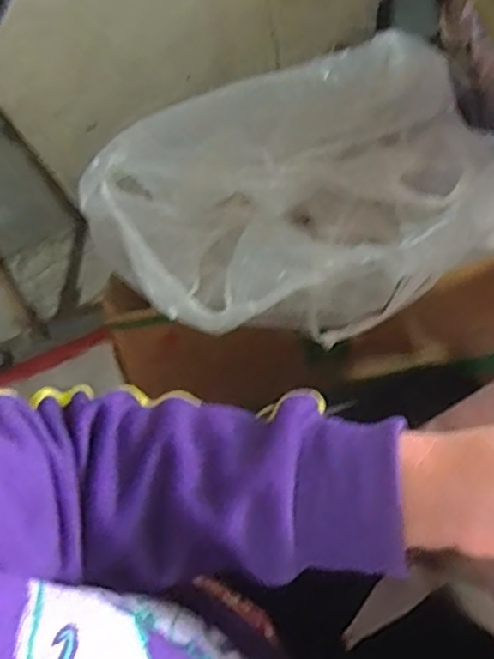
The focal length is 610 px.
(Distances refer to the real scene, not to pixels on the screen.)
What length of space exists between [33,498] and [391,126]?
0.45 meters

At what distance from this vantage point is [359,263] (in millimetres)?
497

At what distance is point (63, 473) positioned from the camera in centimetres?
30.8

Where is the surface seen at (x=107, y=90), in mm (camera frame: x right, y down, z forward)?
(-147, -260, 659)

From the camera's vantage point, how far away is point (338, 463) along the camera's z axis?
0.987 ft

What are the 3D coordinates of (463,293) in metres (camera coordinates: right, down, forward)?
(0.231, -0.039, 0.623)

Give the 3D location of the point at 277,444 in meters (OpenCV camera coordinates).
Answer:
(0.017, 0.051, 0.301)

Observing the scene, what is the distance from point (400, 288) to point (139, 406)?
11.13 inches

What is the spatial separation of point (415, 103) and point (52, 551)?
1.580ft

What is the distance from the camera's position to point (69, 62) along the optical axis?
2.006 ft

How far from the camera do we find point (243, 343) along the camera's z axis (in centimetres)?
63.6

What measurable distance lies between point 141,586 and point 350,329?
1.004ft

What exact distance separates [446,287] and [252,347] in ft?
0.69

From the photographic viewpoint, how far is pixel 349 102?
0.53 m

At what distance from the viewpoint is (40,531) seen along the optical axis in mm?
284

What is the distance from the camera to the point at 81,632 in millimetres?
248

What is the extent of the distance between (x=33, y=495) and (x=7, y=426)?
35 millimetres

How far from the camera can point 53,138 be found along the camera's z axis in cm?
69.5
